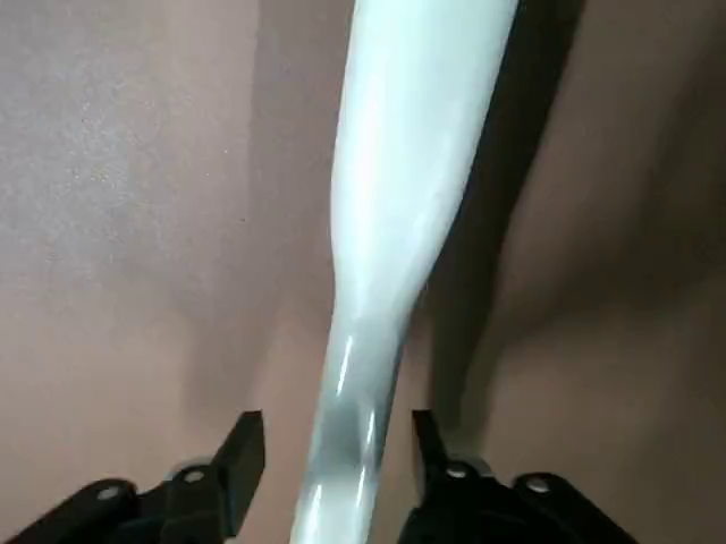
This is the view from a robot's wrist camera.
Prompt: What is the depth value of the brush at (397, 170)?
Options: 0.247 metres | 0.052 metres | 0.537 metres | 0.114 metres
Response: 0.114 metres

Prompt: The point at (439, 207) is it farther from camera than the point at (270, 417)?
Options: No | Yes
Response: No

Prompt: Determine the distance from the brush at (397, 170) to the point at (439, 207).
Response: 0.015 metres

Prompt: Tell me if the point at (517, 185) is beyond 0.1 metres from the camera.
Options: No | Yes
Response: Yes

